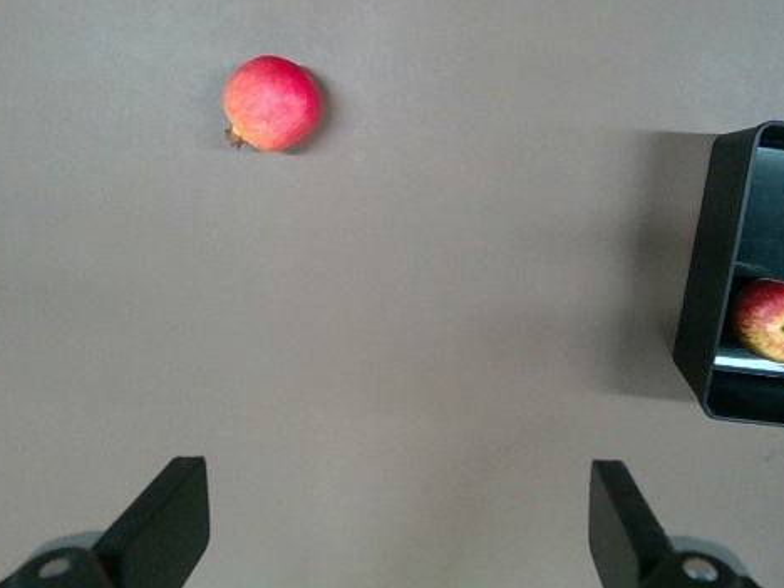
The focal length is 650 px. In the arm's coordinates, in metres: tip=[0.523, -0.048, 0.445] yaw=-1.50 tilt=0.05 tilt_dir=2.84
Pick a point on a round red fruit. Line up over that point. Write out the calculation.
Round red fruit: at (273, 104)
Spot straight below the gripper: (437, 250)
Gap right in the picture ≈ -0.129 m
Gap up in the picture ≈ 0.130 m
Picture right, in the arm's axes = (cos(yaw), sin(yaw)) = (cos(-1.50), sin(-1.50)) = (0.071, -0.997)
Picture up, in the arm's axes = (-sin(yaw), cos(yaw)) = (0.997, 0.071)
Move = gap right × picture right + gap up × picture up = -0.129 × (0.071, -0.997) + 0.130 × (0.997, 0.071) = (0.120, 0.138) m
Goal = tip + move = (0.523, -0.048) + (0.120, 0.138) = (0.643, 0.090) m
Distance to move = √(0.120² + 0.138²) = 0.183 m
Lined up before moving (within 0.02 m)? 0.183 ≥ 0.02, so no
